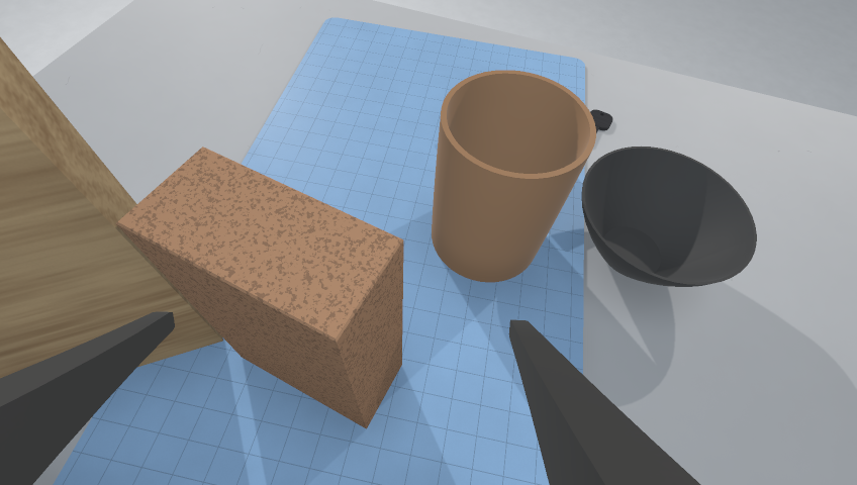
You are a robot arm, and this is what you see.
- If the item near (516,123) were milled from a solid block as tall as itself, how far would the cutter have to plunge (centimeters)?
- 12.6 centimetres
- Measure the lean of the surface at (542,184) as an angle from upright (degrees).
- 0 deg
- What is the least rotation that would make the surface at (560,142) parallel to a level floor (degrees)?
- 90 deg
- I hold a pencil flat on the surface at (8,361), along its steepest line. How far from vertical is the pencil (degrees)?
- 0 deg
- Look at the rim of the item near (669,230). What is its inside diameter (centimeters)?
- 12.3 centimetres
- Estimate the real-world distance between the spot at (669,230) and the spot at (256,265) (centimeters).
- 34.2 centimetres
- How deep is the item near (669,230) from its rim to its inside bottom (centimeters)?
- 6.0 centimetres
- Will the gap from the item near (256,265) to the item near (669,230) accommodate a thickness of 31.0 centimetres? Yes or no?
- No
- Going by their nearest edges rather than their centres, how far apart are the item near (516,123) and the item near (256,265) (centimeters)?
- 8.5 centimetres
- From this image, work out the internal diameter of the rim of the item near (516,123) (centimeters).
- 8.9 centimetres
